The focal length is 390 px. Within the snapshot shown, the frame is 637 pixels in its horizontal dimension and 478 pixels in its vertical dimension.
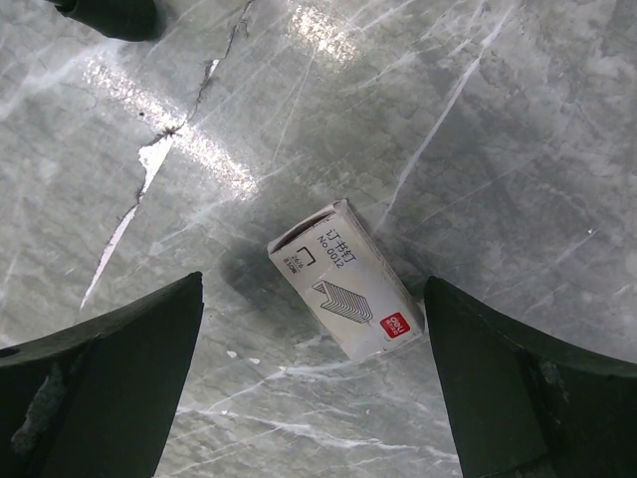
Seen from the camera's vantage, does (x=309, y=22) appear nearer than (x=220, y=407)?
Yes

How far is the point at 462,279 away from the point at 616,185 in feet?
0.193

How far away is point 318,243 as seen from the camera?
13.9 centimetres

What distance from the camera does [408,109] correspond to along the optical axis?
13.0 centimetres

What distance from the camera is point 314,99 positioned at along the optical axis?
0.133 meters

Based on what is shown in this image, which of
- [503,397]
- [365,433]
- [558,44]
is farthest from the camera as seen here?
[365,433]

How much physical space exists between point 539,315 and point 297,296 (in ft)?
0.309

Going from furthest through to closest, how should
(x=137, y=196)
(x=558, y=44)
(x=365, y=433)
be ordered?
(x=365, y=433)
(x=137, y=196)
(x=558, y=44)

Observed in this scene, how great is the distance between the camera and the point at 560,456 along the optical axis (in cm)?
6.5

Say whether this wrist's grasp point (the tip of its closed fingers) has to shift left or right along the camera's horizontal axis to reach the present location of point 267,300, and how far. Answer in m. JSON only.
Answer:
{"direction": "left", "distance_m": 0.019}

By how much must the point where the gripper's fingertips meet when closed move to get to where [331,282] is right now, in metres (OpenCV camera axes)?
(0.008, -0.002, -0.006)

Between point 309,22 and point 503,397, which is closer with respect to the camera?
point 503,397

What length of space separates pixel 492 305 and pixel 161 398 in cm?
11.9

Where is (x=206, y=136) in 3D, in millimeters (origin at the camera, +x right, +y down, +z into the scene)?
(-44, -37, 144)

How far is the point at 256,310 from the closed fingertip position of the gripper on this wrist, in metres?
0.032

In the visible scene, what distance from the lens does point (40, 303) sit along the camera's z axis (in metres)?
0.184

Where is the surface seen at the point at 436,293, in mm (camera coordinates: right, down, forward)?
(38, 19, 134)

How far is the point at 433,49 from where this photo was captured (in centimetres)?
12.3

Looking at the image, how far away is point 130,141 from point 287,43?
71 mm

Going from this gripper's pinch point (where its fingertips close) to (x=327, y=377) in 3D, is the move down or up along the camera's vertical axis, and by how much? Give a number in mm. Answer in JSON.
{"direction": "down", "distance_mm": 44}

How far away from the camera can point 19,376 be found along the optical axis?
62mm

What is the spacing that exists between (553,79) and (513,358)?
0.091 m

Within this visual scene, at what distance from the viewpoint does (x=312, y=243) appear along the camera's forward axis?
139 millimetres

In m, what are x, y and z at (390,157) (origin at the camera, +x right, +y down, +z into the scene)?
(0.023, -0.028, 0.136)

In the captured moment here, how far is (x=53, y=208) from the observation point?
0.540 feet
